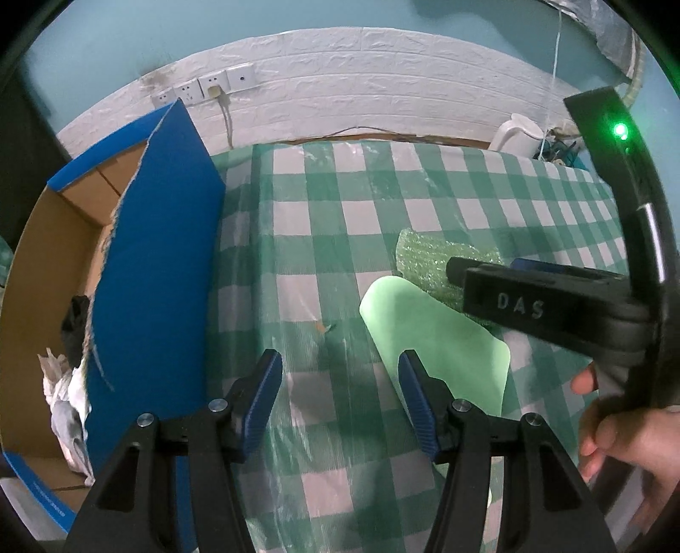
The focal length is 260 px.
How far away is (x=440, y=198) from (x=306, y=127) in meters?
0.677

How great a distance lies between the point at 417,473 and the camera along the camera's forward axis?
146mm

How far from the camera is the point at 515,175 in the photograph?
0.822 feet

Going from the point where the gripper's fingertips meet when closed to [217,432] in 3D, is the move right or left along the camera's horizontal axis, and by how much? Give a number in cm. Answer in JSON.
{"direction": "left", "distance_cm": 3.6}

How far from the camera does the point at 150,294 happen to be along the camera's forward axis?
0.374ft

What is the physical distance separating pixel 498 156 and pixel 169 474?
39.1 centimetres

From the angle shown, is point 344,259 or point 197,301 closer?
point 197,301

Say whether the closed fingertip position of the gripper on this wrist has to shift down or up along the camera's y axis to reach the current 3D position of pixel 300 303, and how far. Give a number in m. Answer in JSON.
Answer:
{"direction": "up", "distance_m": 0.024}

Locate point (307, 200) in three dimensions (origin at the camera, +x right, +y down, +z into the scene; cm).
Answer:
(-2.8, -7.8, 22.1)

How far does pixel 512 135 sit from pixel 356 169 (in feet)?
2.181

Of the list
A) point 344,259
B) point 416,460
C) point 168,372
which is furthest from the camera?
point 344,259

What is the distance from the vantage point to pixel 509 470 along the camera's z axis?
0.171 ft

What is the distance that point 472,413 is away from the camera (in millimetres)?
68

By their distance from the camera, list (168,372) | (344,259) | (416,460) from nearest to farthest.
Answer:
1. (168,372)
2. (416,460)
3. (344,259)

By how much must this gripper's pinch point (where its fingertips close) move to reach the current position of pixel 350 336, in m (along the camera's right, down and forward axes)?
(0.008, -0.001, 0.053)

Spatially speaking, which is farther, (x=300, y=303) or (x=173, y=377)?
(x=300, y=303)

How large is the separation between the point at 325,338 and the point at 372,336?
3.4cm

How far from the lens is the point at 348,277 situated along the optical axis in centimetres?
20.1

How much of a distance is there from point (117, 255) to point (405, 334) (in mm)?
186

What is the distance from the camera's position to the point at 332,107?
656 mm

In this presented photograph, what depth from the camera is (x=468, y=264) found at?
0.148 m

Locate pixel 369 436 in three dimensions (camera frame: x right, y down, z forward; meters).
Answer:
(0.021, 0.101, 0.156)

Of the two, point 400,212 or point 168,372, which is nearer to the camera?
point 168,372

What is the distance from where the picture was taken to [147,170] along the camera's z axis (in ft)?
0.353

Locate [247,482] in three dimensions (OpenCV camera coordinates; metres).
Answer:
(-0.063, 0.134, 0.136)

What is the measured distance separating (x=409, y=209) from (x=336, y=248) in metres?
0.082

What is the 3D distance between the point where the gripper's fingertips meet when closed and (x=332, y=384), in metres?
0.048
